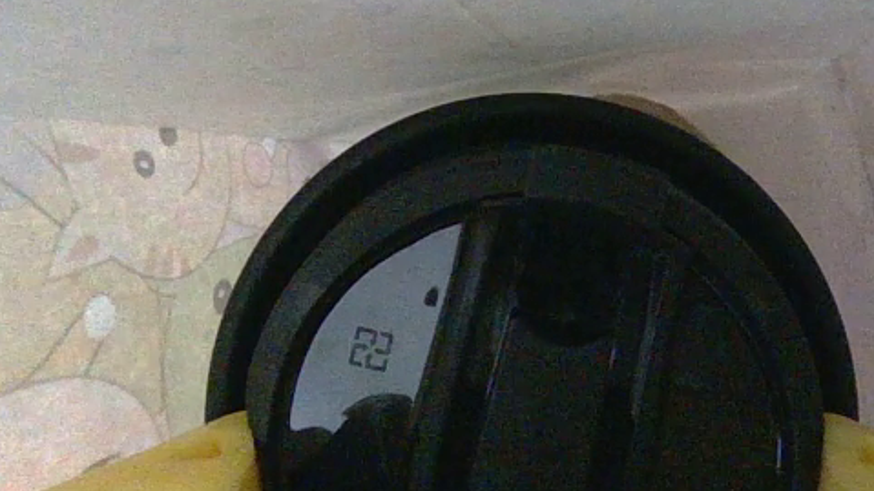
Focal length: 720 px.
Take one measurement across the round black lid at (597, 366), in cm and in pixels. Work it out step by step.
Real size ≈ 8.0 cm
Endpoints: (212, 366), (849, 366)
Size in pixels = 849 - 212 = 637 px
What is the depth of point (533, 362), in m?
0.08
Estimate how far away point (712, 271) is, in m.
0.08
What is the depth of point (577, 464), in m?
0.08
